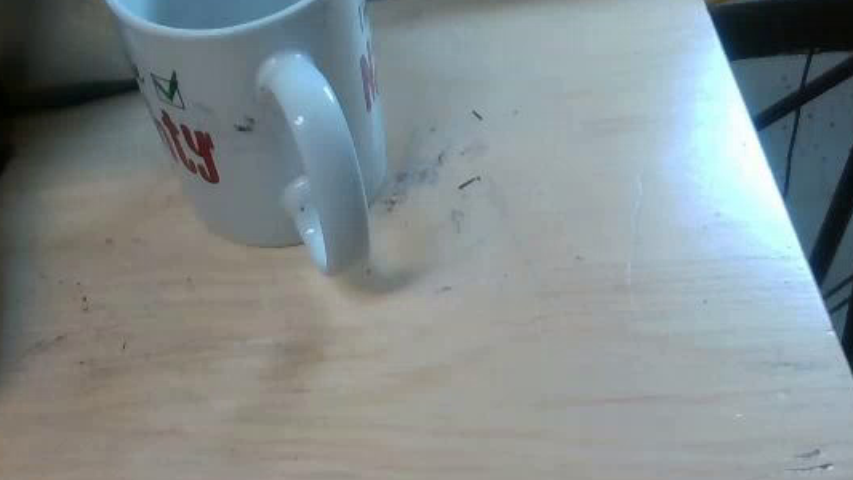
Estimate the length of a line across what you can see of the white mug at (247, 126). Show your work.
True size ≈ 8.4 cm
Edges: (154, 126), (384, 126)
Size in pixels = 384 - 154 = 230 px
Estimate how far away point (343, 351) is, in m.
0.340
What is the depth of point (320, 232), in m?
0.337
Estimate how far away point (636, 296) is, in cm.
33.9
